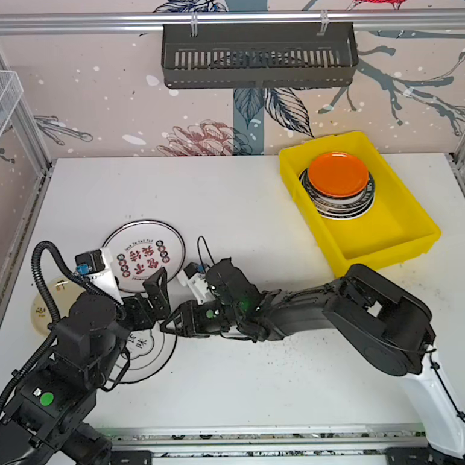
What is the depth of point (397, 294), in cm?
58.9
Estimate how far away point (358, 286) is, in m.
0.623
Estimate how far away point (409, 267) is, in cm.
101.6
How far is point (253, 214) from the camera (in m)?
1.120
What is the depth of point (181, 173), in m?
1.233
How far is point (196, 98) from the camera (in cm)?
115.4
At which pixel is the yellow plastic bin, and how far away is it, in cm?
(397, 227), 110.3 cm
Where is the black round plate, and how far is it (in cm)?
(358, 204), 108.5 cm
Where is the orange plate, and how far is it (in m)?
(334, 175), 1.128 m
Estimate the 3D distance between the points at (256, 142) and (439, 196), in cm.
51.5
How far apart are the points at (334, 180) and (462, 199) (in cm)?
35.5
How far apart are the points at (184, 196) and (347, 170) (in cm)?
43.1
